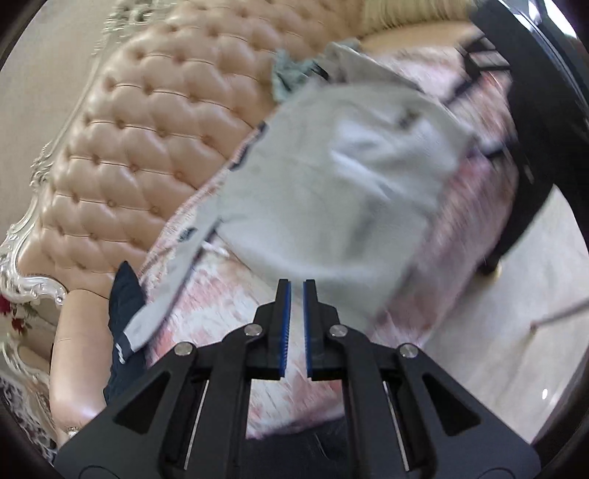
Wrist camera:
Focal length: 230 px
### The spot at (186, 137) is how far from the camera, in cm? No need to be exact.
around 60 cm

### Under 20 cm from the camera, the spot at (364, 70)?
no

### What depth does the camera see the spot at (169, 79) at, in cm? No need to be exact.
around 50 cm

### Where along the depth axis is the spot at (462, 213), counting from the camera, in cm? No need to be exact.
around 19 cm

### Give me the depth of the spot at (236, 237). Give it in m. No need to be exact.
around 0.31 m

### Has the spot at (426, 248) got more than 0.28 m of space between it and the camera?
no

